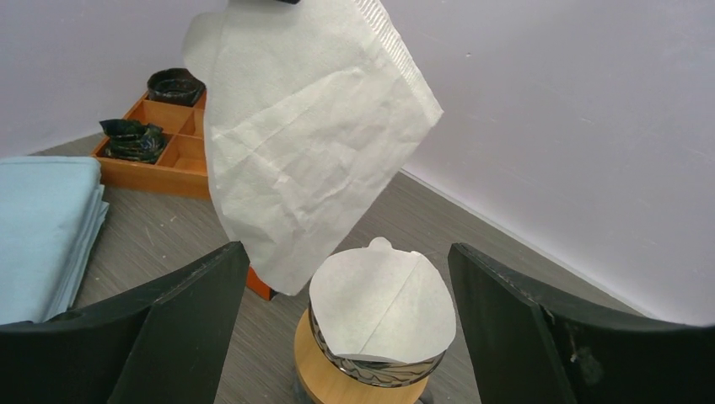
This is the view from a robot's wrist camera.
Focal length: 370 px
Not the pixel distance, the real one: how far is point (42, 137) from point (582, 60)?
830 mm

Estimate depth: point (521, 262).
595 mm

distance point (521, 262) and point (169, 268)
525 mm

